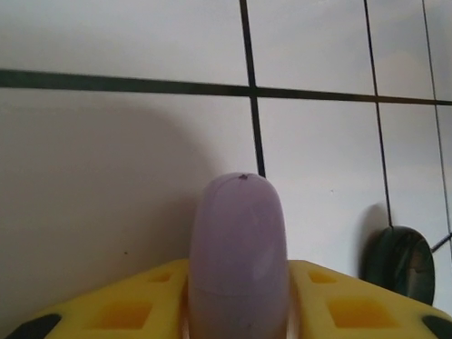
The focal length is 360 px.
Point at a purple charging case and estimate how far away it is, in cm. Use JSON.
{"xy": [237, 234], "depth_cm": 7.1}
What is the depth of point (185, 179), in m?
0.105
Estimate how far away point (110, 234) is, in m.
0.088
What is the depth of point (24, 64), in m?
0.078
